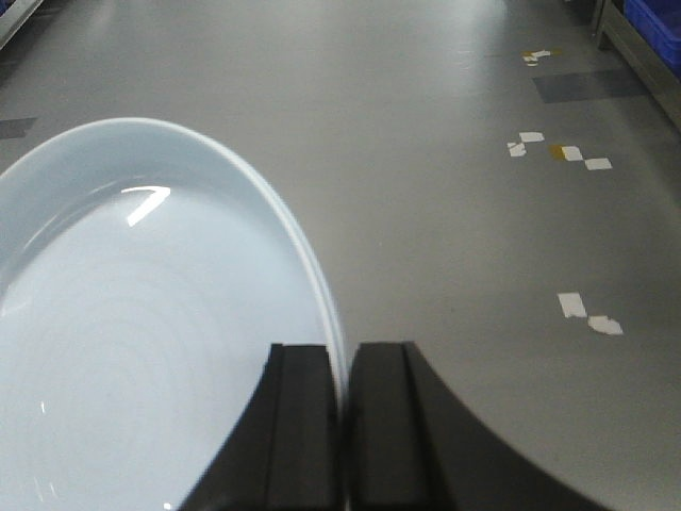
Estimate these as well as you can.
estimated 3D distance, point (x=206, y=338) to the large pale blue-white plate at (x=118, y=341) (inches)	1.2
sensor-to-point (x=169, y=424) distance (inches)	6.0
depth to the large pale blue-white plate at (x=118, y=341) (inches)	6.4
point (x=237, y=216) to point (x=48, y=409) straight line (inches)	3.3
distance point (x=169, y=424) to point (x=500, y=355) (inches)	43.9
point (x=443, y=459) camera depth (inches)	2.9
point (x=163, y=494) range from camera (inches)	5.9
